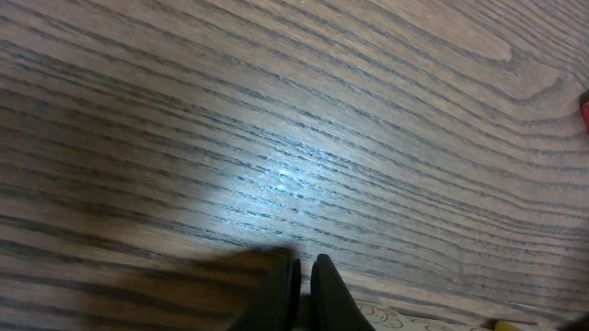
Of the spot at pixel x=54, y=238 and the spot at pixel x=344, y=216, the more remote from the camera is the spot at pixel x=344, y=216.
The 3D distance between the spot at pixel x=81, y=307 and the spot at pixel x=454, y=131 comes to 6 in.
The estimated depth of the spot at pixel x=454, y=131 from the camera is 5 in.
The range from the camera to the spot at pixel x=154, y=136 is 4 in.
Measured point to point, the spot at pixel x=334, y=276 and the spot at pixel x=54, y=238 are 3 in apart.
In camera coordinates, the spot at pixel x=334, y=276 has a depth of 3 in.
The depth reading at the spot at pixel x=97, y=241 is 3 in.
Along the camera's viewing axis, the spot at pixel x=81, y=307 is 3 in out.
